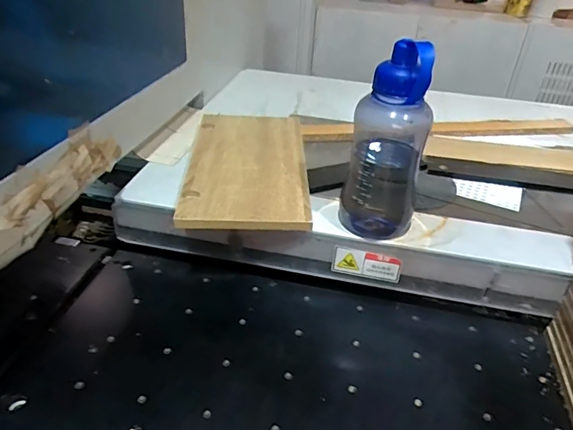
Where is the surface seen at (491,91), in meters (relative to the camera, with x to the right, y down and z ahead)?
(1.071, -0.643, 2.407)

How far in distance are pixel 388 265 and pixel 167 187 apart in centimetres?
44.7

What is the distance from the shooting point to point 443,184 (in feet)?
2.680

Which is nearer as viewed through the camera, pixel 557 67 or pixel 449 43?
pixel 557 67

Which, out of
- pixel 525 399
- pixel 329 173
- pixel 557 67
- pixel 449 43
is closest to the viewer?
pixel 525 399

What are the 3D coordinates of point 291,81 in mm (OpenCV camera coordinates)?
(12, -321, 1113)

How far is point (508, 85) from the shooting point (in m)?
2.332

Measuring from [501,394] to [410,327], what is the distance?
14.4 centimetres

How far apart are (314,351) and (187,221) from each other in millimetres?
256

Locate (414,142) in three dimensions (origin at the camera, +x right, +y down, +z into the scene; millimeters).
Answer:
(172, -98, 621)

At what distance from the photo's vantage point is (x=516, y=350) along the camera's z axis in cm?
64.7

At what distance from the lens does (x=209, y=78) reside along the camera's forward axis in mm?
1136

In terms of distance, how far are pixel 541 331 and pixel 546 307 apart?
0.153ft

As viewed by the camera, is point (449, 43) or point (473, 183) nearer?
point (473, 183)

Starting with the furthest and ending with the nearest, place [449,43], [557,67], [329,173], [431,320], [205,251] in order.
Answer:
[449,43] → [557,67] → [329,173] → [205,251] → [431,320]

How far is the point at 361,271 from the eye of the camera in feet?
2.276

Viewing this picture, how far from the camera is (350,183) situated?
2.169 ft

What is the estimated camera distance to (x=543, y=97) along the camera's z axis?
7.471ft

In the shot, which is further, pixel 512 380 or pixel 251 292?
pixel 251 292

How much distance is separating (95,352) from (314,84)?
2.564 feet

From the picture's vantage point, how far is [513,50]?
2.236 m

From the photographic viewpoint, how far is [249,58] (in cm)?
138.0

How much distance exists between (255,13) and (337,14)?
1065 mm
